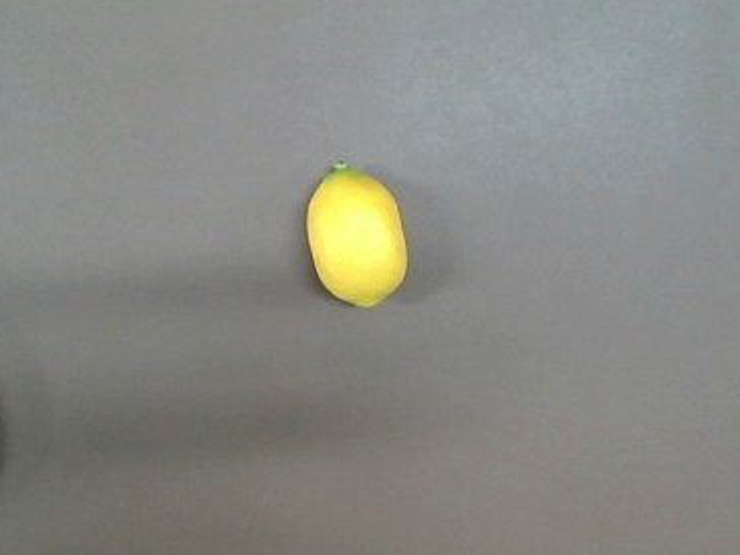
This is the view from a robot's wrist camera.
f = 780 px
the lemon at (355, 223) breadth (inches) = 2.2
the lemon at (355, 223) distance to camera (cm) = 46.9
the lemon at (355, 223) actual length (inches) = 3.6
